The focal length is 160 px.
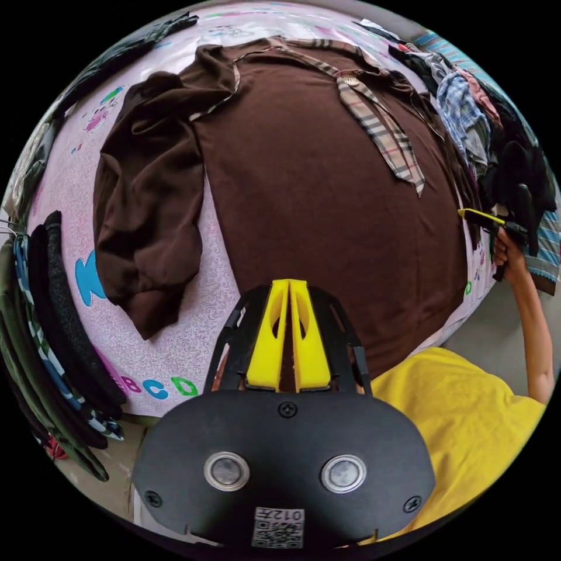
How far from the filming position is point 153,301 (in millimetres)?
150

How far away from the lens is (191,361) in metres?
0.199

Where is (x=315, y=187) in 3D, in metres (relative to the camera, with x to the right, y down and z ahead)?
(0.040, -0.120, 0.177)

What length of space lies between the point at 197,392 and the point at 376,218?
1.248ft

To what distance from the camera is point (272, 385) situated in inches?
2.40

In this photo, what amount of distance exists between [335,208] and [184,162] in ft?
0.629

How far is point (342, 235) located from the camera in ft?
0.641

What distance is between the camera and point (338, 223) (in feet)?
0.627

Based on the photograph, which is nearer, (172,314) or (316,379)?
(316,379)

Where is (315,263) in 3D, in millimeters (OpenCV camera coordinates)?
(40, -27, 198)

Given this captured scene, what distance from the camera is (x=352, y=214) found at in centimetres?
19.1

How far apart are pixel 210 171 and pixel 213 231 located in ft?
0.239

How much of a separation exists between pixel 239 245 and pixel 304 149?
147 mm

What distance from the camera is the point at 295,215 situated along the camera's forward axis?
0.596 feet

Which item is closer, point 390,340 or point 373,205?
point 373,205

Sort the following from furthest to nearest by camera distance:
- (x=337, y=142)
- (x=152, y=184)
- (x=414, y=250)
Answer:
(x=414, y=250) > (x=337, y=142) > (x=152, y=184)

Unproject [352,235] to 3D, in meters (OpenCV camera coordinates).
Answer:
(0.090, -0.065, 0.197)

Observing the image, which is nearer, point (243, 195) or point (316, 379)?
point (316, 379)

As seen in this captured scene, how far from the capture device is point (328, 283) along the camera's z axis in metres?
0.207

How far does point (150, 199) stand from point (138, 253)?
0.065m

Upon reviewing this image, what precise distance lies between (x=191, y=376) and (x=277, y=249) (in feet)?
0.735

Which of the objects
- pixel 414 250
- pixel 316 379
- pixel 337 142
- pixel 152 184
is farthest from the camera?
pixel 414 250

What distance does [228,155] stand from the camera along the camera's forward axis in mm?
150
